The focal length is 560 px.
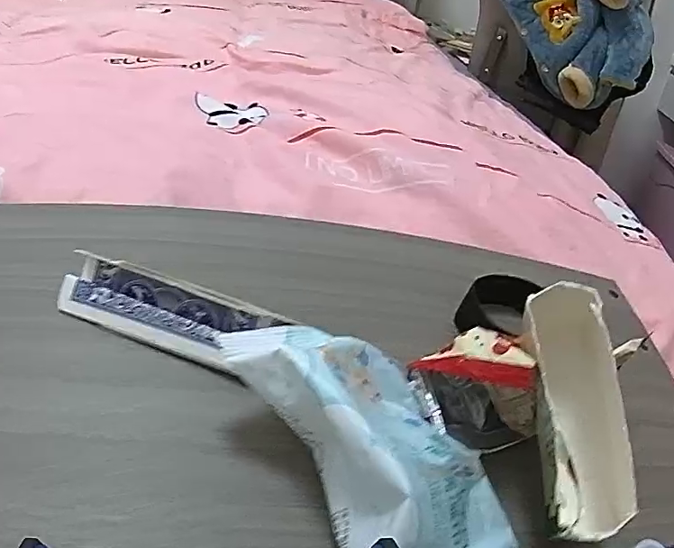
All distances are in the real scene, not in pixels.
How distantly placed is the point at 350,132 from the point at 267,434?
0.434 metres

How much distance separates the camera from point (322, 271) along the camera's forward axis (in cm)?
26.7

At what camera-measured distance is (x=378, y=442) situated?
14.3cm

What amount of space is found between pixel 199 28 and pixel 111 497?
3.477 feet

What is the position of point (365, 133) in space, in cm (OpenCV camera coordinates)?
(3.3, -14.5, 56.1)

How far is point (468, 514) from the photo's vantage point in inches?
6.25

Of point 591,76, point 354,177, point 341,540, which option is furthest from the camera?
point 591,76

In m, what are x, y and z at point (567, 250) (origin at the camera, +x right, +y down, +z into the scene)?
(0.236, -0.036, 0.538)

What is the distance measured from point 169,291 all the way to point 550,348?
0.140 meters

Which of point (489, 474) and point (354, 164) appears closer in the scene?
point (489, 474)

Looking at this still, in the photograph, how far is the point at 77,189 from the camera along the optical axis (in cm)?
38.9

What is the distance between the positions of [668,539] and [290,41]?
1068 mm

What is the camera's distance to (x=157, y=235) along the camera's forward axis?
260mm

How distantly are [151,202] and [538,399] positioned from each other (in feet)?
1.026

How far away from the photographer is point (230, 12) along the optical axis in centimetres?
129.7

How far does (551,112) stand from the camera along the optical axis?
5.129 ft

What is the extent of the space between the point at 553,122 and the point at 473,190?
1.447 metres

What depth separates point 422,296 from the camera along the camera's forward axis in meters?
0.273

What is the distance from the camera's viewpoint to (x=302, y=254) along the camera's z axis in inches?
10.80

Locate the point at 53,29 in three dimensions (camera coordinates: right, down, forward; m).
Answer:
(-0.499, -0.514, 0.911)

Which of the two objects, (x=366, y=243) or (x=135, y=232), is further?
(x=366, y=243)

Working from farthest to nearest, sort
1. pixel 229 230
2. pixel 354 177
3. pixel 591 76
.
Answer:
pixel 591 76, pixel 354 177, pixel 229 230
